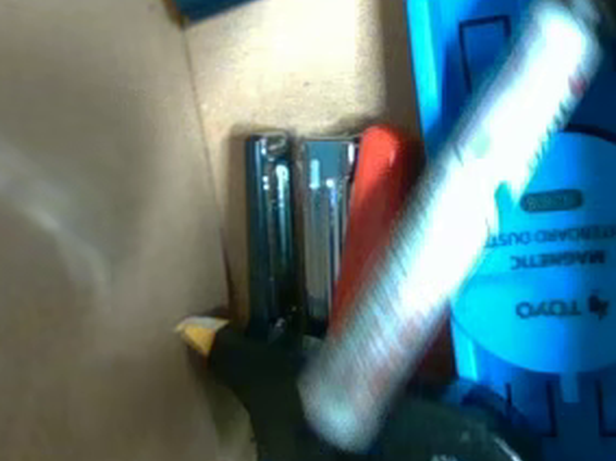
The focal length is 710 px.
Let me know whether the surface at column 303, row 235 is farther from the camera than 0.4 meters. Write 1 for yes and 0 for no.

0

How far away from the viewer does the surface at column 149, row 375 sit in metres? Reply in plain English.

From the lens, the surface at column 149, row 375 is about 0.172 meters away.

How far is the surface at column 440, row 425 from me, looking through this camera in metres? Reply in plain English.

The z-distance from the camera to the surface at column 440, row 425 is 0.151 meters.

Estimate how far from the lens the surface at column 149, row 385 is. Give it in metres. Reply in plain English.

The photo places the surface at column 149, row 385 at a depth of 0.171 meters.

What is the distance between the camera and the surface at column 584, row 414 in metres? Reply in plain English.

From where the picture was taken, the surface at column 584, row 414 is about 0.159 meters away.

